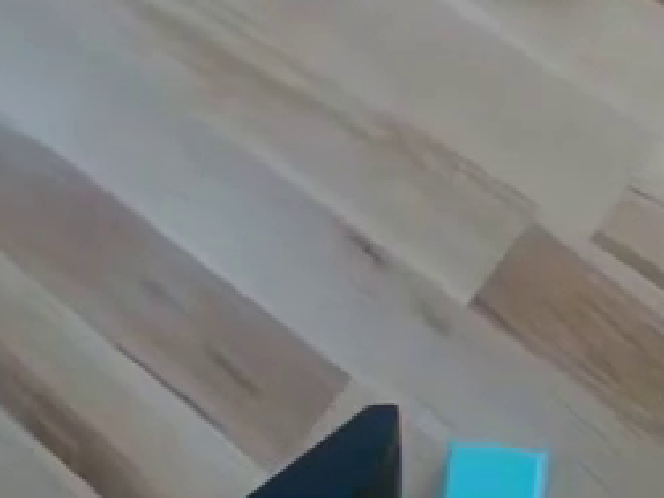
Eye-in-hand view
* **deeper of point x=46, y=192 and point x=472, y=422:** Point x=46, y=192
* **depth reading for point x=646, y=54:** 0.307 meters
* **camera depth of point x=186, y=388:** 0.324 meters
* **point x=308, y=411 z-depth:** 0.308 meters
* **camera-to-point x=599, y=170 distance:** 0.300 meters
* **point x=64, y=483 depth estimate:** 0.328 meters
